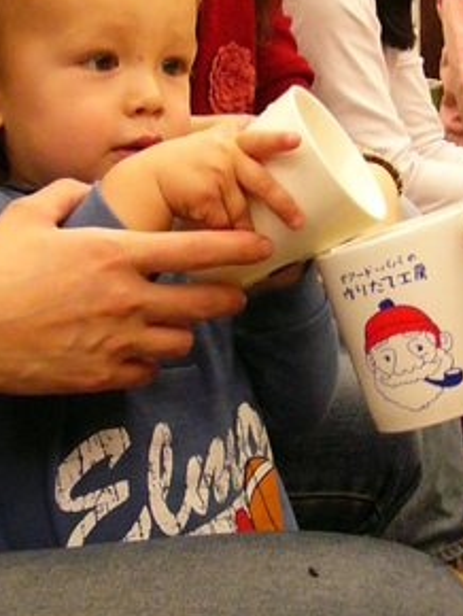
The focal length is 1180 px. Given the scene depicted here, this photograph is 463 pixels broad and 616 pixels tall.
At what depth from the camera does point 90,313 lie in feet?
2.25

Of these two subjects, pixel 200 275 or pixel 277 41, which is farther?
pixel 277 41

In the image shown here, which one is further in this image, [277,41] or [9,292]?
[277,41]

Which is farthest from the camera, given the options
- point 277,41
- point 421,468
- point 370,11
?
point 370,11

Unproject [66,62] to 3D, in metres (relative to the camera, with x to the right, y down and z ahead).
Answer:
(-0.12, -0.17, 0.82)

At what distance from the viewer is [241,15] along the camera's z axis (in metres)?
1.32

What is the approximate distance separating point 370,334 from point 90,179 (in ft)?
0.77

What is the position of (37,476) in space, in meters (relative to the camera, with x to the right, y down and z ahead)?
(-0.12, 0.11, 0.76)

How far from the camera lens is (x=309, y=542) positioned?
71cm

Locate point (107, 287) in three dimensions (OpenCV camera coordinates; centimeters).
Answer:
(-7, -1, 68)

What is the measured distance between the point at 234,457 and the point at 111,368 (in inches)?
6.4

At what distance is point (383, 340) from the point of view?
740mm

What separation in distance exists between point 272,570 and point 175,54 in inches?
15.1

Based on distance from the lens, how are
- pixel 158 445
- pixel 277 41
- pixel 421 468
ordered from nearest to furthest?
pixel 158 445, pixel 421 468, pixel 277 41

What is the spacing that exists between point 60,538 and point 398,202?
0.58m

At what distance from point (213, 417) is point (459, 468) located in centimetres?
41

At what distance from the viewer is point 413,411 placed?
2.45 ft

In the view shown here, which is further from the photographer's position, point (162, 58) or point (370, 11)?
point (370, 11)

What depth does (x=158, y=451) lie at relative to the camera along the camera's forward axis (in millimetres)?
781

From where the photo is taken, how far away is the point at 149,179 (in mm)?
699

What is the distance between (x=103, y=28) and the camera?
2.66 ft

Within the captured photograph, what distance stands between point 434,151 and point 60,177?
124 centimetres

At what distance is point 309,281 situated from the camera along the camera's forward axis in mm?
856
